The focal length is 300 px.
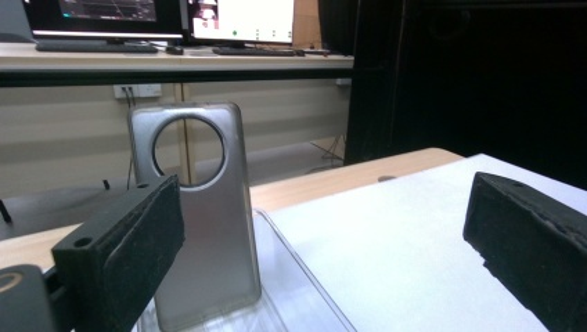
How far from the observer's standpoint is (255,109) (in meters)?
1.590

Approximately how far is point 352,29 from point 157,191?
2197mm

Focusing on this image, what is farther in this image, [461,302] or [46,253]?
[46,253]

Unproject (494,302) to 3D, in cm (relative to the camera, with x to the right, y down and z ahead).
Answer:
(18.1, 12.2, 26.5)

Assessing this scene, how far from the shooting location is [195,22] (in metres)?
1.537

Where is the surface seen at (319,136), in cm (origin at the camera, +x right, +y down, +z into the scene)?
(17.1, -18.6, 192.5)

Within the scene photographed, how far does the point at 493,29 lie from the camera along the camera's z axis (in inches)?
48.80

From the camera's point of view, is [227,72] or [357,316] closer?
[357,316]

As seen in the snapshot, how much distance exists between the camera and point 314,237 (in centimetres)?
33.3

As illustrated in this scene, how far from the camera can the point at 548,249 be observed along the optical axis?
0.064 m

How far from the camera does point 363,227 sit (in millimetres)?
356

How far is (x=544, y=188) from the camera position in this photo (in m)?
0.488

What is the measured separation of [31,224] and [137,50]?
995 millimetres

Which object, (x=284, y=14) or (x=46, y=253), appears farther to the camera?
(x=284, y=14)

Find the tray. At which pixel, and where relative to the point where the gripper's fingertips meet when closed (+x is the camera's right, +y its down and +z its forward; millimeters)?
(305,277), offset (-3, 63, 72)

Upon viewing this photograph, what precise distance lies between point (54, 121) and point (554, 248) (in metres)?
1.390

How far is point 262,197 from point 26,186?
1161 millimetres

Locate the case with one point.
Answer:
[197,213]

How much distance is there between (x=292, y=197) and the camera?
1.467 ft
